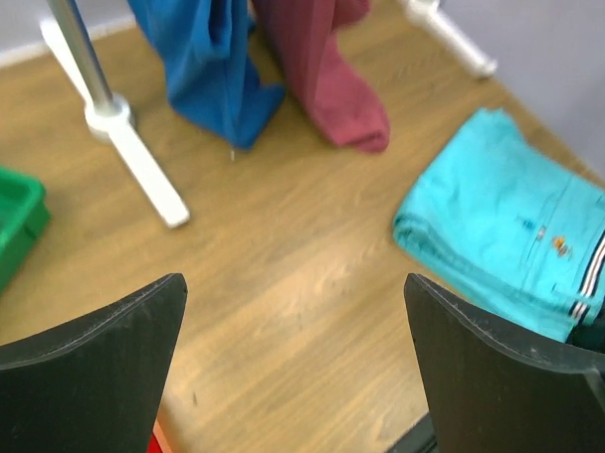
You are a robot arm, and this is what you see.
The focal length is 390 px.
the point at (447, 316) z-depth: 0.10 metres.
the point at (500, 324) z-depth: 0.09 metres.
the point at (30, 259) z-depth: 0.45 metres.
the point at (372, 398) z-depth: 0.43 metres.
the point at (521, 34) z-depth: 0.64 metres.
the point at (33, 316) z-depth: 0.42 metres.
